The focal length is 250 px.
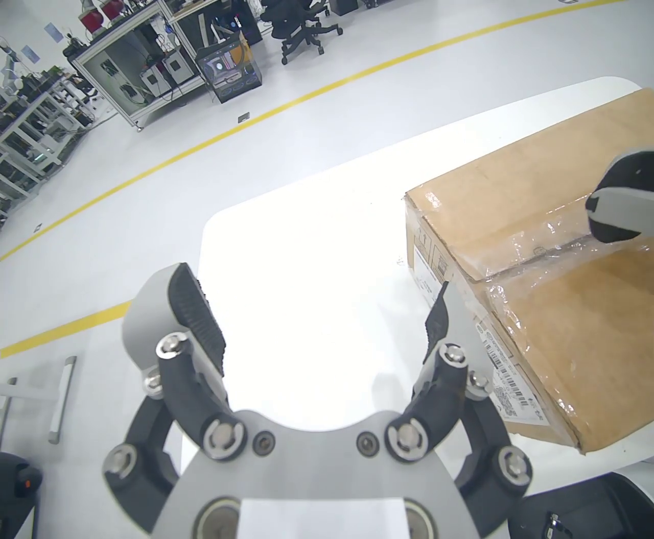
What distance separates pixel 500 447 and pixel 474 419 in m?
0.01

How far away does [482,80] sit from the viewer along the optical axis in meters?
1.44

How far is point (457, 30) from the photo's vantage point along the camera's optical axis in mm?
1798

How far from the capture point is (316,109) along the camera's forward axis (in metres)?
1.79

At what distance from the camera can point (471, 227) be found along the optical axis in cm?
21.3

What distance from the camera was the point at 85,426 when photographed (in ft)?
3.75

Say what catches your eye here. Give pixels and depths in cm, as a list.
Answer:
- box [536, 203]: 20.3 cm

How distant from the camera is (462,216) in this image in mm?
220

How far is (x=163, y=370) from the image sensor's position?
7.2cm

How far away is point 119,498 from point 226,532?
0.03m

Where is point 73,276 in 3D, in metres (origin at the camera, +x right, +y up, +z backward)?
(-1.904, -0.035, -1.783)

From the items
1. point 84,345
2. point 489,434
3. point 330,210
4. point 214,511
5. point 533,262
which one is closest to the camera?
point 214,511

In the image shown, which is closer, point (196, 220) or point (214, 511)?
point (214, 511)

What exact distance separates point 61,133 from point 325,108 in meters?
4.36

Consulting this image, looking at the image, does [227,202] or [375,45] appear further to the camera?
[375,45]

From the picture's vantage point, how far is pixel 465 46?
1.66 metres

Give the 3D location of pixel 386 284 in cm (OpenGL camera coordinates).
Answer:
(10.8, -1.9, -38.8)

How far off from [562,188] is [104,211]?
2890 mm
